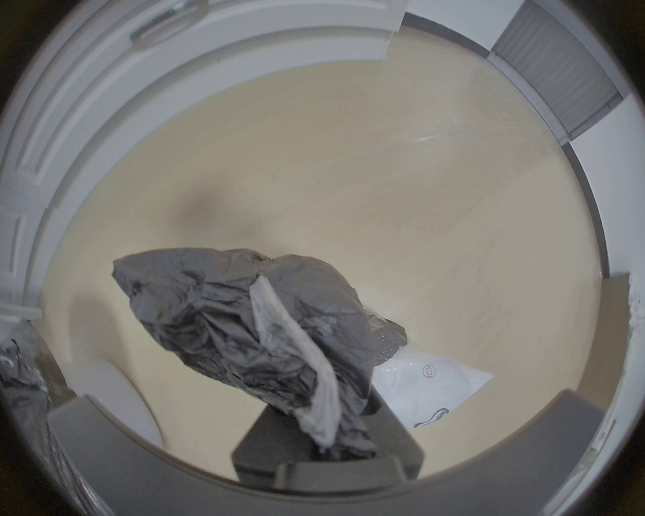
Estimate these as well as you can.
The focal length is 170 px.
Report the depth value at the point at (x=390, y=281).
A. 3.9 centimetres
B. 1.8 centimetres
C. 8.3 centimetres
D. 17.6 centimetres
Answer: D
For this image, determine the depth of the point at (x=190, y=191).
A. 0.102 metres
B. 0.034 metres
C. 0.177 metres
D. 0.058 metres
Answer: C
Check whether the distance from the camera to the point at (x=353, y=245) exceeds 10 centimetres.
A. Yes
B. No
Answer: A
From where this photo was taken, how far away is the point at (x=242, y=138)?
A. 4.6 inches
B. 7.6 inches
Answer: B
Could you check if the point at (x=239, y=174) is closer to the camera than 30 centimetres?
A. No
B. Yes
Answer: B
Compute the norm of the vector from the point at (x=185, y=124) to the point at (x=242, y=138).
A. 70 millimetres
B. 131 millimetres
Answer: B
